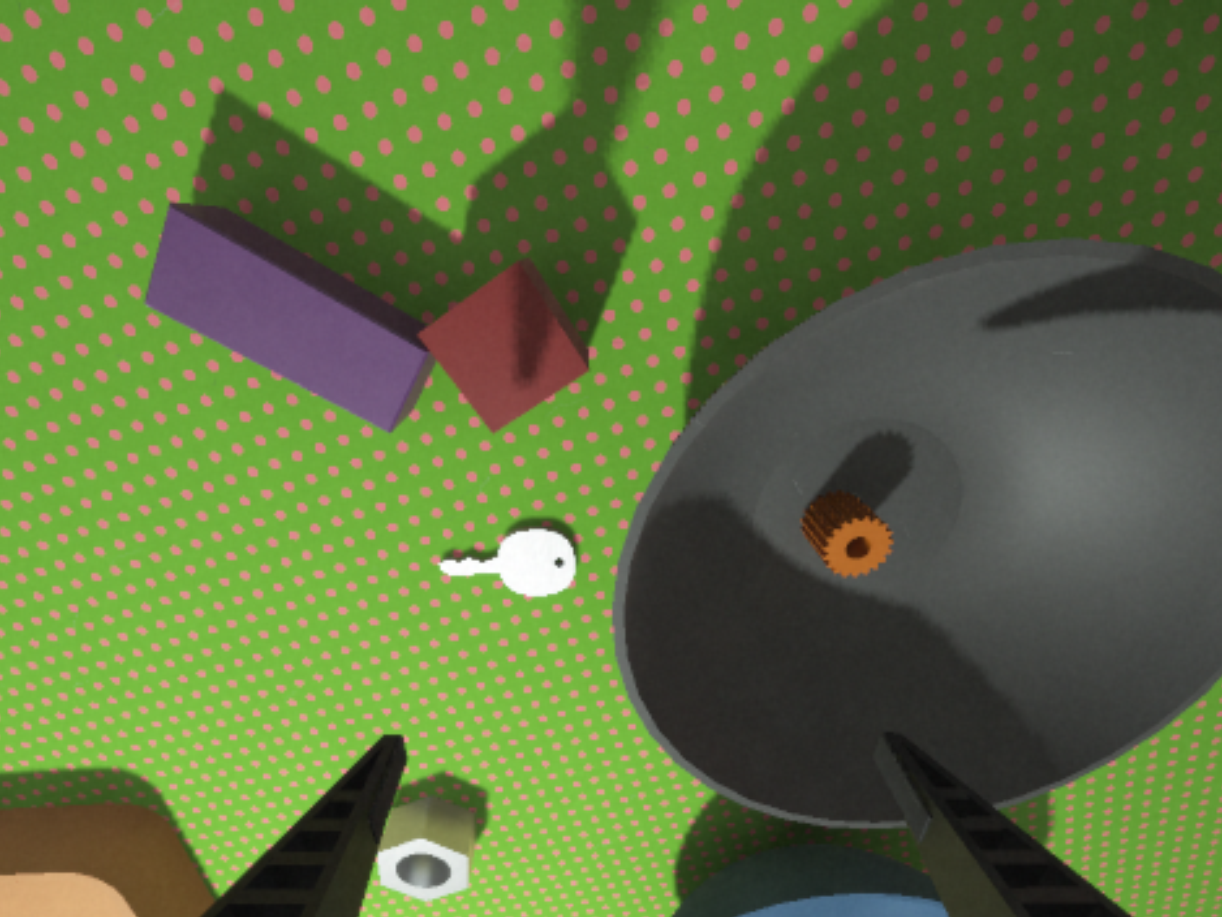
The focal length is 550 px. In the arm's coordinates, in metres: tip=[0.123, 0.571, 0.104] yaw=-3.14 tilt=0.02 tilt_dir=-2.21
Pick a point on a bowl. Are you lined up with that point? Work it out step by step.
Bowl: pixel (1007, 514)
Where the gripper would land: (627, 635)
Gap right in the image ≈ 0.129 m
Gap up in the image ≈ 0.012 m
Image right, in the arm's axes = (cos(yaw), sin(yaw)) = (cos(-3.14), sin(-3.14)) = (-1.000, -0.002)
Image up, in the arm's axes = (-sin(yaw), cos(yaw)) = (0.002, -1.000)
Move = gap right × image right + gap up × image up = 0.129 × (-1.000, -0.002) + 0.012 × (0.002, -1.000) = (-0.129, -0.012) m
Target = tip + move = (0.123, 0.571) + (-0.129, -0.012) = (-0.006, 0.559) m
Length of the move = √((-0.129)² + (-0.012)²) = 0.130 m
Lined up (within 0.02 m)? 0.130 ≥ 0.02, so no
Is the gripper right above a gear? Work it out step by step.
Gear: pixel (840, 524)
Where the gripper would land: (627, 635)
Gap right in the image ≈ 0.066 m
Gap up in the image ≈ 0.016 m
Image right, in the arm's axes = (cos(yaw), sin(yaw)) = (cos(-3.14), sin(-3.14)) = (-1.000, -0.002)
Image up, in the arm's axes = (-sin(yaw), cos(yaw)) = (0.002, -1.000)
Move = gap right × image right + gap up × image up = 0.066 × (-1.000, -0.002) + 0.016 × (0.002, -1.000) = (-0.066, -0.016) m
Target = tip + move = (0.123, 0.571) + (-0.066, -0.016) = (0.057, 0.555) m
Length of the move = √((-0.066)² + (-0.016)²) = 0.068 m
Lined up (within 0.02 m)? 0.068 ≥ 0.02, so no
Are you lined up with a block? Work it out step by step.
Block: pixel (287, 313)
Where the gripper would land: (627, 635)
Gap right in the image ≈ -0.087 m
Gap up in the image ≈ 0.078 m
Image right, in the arm's axes = (cos(yaw), sin(yaw)) = (cos(-3.14), sin(-3.14)) = (-1.000, -0.002)
Image up, in the arm's axes = (-sin(yaw), cos(yaw)) = (0.002, -1.000)
Move = gap right × image right + gap up × image up = -0.087 × (-1.000, -0.002) + 0.078 × (0.002, -1.000) = (0.087, -0.078) m
Target = tip + move = (0.123, 0.571) + (0.087, -0.078) = (0.210, 0.493) m
Length of the move = √(0.087² + (-0.078)²) = 0.117 m
Lined up (within 0.02 m)? 0.117 ≥ 0.02, so no
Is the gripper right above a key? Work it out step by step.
Key: pixel (525, 561)
Where the gripper would land: (627, 635)
Gap right in the image ≈ -0.033 m
Gap up in the image ≈ -0.008 m, after correcting for the viewing angle (in raw pixels, the point is above the landing spot)
Image right, in the arm's axes = (cos(yaw), sin(yaw)) = (cos(-3.14), sin(-3.14)) = (-1.000, -0.002)
Image up, in the arm's axes = (-sin(yaw), cos(yaw)) = (0.002, -1.000)
Move = gap right × image right + gap up × image up = -0.033 × (-1.000, -0.002) + (-0.008) × (0.002, -1.000) = (0.033, 0.008) m
Target = tip + move = (0.123, 0.571) + (0.033, 0.008) = (0.156, 0.579) m
Length of the move = √(0.033² + 0.008²) = 0.034 m
Lined up (within 0.02 m)? 0.034 ≥ 0.02, so no
